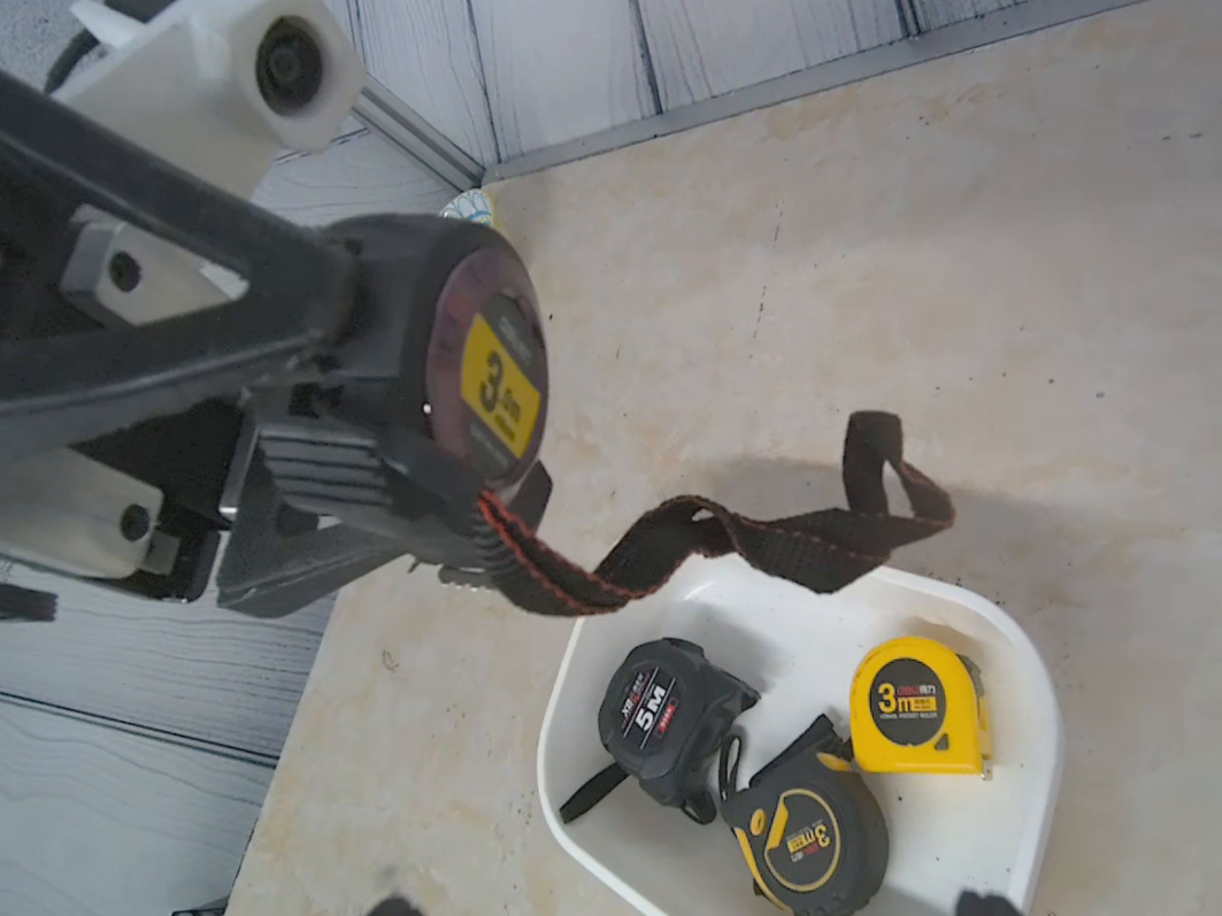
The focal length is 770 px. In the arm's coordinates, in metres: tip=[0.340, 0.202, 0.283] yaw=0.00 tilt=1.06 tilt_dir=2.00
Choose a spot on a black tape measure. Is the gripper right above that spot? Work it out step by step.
Black tape measure: pixel (806, 818)
Where the gripper would land: (1132, 889)
Offset right in the picture ≈ -0.116 m
Offset up in the picture ≈ 0.024 m
Picture right, in the arm's axes = (cos(yaw), sin(yaw)) = (cos(0.00), sin(0.00)) = (1.000, 0.000)
Picture up, in the arm's axes = (-sin(yaw), cos(yaw)) = (0.000, 1.000)
Move = offset right × picture right + offset up × picture up = -0.116 × (1.000, 0.000) + 0.024 × (0.000, 1.000) = (-0.116, 0.024) m
Goal = tip + move = (0.340, 0.202) + (-0.116, 0.024) = (0.224, 0.226) m
Distance to move = √((-0.116)² + 0.024²) = 0.118 m
Lined up (within 0.02 m)? 0.118 ≥ 0.02, so no
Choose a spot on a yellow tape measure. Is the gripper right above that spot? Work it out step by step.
Yellow tape measure: pixel (913, 694)
Where the gripper would land: (1132, 889)
Offset right in the picture ≈ -0.064 m
Offset up in the picture ≈ 0.069 m
Picture right, in the arm's axes = (cos(yaw), sin(yaw)) = (cos(0.00), sin(0.00)) = (1.000, 0.000)
Picture up, in the arm's axes = (-sin(yaw), cos(yaw)) = (0.000, 1.000)
Move = offset right × picture right + offset up × picture up = -0.064 × (1.000, 0.000) + 0.069 × (0.000, 1.000) = (-0.064, 0.069) m
Goal = tip + move = (0.340, 0.202) + (-0.064, 0.069) = (0.276, 0.271) m
Distance to move = √((-0.064)² + 0.069²) = 0.094 m
Lined up (within 0.02 m)? 0.094 ≥ 0.02, so no
